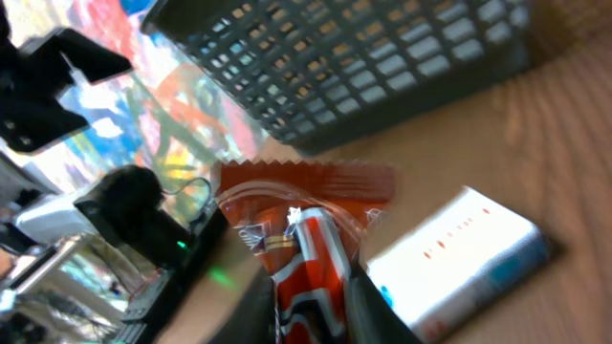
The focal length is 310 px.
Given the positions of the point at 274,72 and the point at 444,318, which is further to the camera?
the point at 274,72

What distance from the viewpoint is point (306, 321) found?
0.253 ft

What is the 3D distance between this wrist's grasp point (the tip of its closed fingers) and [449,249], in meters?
0.120

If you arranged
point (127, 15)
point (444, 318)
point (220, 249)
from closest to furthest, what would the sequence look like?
point (444, 318) → point (220, 249) → point (127, 15)

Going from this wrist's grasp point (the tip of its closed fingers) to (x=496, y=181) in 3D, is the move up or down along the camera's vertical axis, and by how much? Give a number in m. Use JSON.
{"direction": "up", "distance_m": 0.027}

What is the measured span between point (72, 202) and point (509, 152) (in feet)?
1.594

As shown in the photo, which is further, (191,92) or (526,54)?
(191,92)

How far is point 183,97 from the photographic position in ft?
3.203

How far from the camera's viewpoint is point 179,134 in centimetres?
107.8

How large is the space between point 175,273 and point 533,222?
0.390m

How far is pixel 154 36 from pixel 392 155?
2.705 ft

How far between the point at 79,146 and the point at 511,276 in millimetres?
1528

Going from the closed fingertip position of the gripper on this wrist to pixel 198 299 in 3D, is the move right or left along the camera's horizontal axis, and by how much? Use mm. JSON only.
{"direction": "left", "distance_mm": 123}

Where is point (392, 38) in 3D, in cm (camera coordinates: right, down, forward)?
(8.4, -12.4, 29.1)

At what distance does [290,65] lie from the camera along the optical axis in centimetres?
35.3

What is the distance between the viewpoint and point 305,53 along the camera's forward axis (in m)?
0.334

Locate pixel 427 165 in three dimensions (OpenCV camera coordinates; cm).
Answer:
(11.7, -0.5, 29.0)

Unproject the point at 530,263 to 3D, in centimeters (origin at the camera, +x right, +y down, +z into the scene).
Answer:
(12.2, 5.0, 16.5)

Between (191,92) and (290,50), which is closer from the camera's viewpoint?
(290,50)

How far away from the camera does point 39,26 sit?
3.110ft

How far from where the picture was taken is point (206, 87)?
3.039 ft

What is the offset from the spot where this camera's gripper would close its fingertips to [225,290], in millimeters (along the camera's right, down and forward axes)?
(-86, 98, 248)

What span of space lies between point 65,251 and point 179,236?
45.98 inches

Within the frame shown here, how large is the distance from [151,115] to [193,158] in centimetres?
20.1

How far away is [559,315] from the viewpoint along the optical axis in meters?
0.147

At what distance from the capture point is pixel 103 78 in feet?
1.192

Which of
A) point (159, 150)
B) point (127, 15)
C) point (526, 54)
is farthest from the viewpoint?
point (159, 150)
